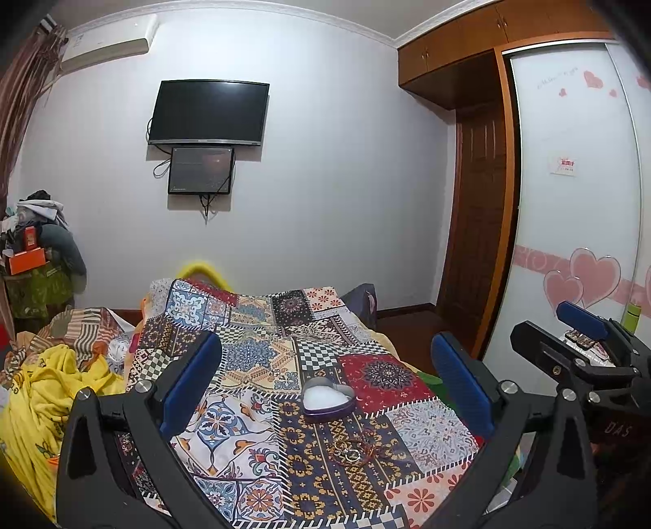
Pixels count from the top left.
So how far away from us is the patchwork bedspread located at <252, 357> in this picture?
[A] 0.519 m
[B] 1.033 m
A
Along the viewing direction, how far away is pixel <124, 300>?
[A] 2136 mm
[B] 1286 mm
B
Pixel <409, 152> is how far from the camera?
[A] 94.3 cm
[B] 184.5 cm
B
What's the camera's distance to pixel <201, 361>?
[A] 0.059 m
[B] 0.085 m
B
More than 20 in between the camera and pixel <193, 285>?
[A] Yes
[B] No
A
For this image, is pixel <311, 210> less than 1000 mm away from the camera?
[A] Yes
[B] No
B
